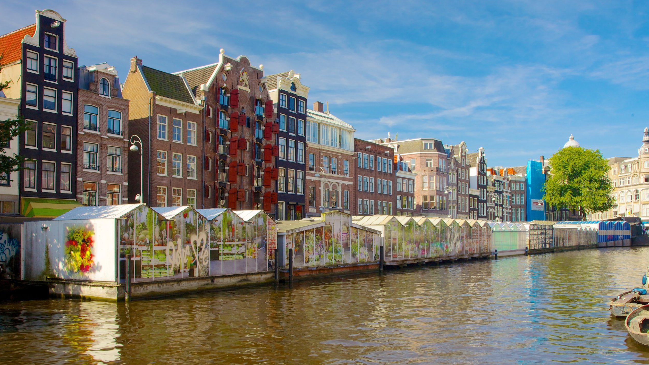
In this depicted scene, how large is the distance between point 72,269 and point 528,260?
5576 centimetres

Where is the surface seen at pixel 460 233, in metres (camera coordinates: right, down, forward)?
(16.11, 6.09, 69.54)

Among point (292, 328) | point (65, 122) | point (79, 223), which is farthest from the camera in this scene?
point (65, 122)

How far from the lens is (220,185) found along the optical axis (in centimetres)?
6047

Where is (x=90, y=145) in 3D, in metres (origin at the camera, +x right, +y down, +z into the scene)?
(-19.42, -3.07, 48.39)

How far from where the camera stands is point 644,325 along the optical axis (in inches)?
862

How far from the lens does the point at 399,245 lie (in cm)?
5736

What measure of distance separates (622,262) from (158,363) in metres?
61.3

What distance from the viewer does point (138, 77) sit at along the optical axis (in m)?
55.0

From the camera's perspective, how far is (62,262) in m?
33.4

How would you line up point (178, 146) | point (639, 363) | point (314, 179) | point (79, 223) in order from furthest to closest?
point (314, 179)
point (178, 146)
point (79, 223)
point (639, 363)

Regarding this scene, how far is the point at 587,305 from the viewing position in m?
31.7

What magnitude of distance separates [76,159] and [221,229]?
1657 cm

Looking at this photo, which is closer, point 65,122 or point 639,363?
point 639,363

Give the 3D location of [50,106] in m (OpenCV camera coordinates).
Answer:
(-21.39, -5.95, 45.54)

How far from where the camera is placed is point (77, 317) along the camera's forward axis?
26287mm

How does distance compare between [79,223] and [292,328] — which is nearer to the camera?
[292,328]

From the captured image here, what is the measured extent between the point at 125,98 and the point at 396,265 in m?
30.4

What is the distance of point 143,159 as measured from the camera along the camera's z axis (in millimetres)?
53772

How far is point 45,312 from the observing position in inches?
1095

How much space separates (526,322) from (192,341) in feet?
48.8

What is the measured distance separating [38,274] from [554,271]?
43.5m

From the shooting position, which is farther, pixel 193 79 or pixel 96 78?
pixel 193 79
